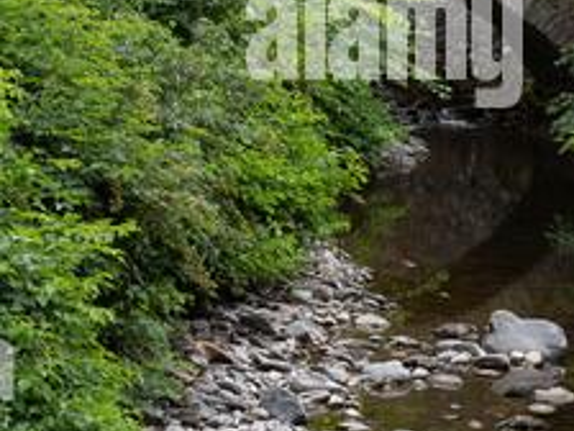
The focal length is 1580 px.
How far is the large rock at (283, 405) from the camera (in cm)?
1103.9
